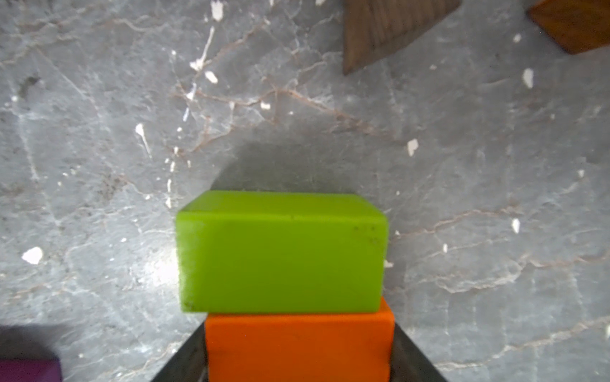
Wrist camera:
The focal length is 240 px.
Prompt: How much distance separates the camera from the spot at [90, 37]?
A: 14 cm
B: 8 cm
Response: B

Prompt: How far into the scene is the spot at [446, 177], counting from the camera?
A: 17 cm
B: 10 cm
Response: B

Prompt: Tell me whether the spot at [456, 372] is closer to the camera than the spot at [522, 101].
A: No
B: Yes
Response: A

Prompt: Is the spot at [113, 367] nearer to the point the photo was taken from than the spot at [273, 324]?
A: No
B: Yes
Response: A

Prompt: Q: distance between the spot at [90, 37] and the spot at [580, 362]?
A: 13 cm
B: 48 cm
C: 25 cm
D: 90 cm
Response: C

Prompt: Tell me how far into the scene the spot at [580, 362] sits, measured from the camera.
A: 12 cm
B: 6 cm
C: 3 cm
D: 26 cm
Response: A

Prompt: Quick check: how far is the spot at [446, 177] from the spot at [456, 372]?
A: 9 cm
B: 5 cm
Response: A

